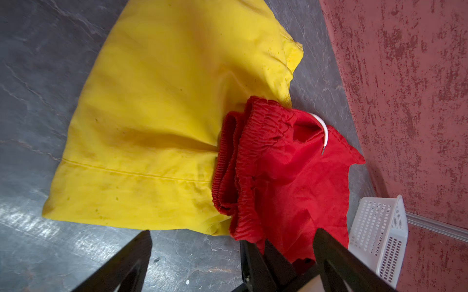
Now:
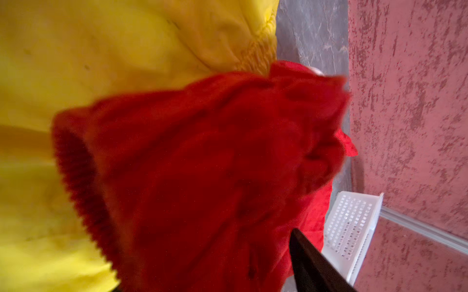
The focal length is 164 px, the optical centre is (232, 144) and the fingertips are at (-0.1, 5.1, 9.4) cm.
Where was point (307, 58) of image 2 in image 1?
[312, 100]
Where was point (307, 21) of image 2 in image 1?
[309, 80]
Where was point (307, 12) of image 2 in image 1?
[308, 75]
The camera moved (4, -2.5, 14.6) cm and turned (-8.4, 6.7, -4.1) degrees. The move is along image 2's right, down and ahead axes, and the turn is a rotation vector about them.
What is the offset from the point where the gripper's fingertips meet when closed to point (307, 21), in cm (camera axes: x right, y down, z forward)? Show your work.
Match in image 1: (309, 80)
Lens distortion: small
Without the rotation = (309, 80) rotated by (8.4, -6.7, 4.1) degrees = (296, 60)
Shift in y = 60 - 21 = 39 px
Pixels from centre = 60 - 144 = -84 px
Depth = (focal length * move down - pixels from centre * move ahead) / shift = (164 * (-2.5) - (-84) * 14.6) / 39 = (-410 - (-1226.4)) / 39 = 816.4 / 39 = 20.9 cm
Right of the camera ≈ 9.7 cm
Down from the camera ≈ -14.7 cm
From the fingertips = (right, down, depth) - fingertips = (9.7, -14.7, 20.9) - (-0.1, 5.1, 9.4) = (9.8, -19.8, 11.5) cm
Between the fingers? no
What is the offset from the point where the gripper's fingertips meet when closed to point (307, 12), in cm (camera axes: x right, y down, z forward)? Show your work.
Match in image 1: (308, 75)
Lens distortion: small
Without the rotation = (308, 75) rotated by (8.4, -6.7, 4.1) degrees = (296, 54)
Shift in y = 54 - 12 = 42 px
Pixels from centre = 54 - 144 = -90 px
Depth = (focal length * move down - pixels from centre * move ahead) / shift = (164 * (-2.5) - (-90) * 14.6) / 42 = (-410 - (-1314)) / 42 = 904 / 42 = 21.5 cm
Right of the camera ≈ 9.9 cm
Down from the camera ≈ -16.3 cm
From the fingertips = (right, down, depth) - fingertips = (9.9, -16.3, 21.5) - (-0.1, 5.1, 9.4) = (10.0, -21.4, 12.1) cm
Between the fingers? no
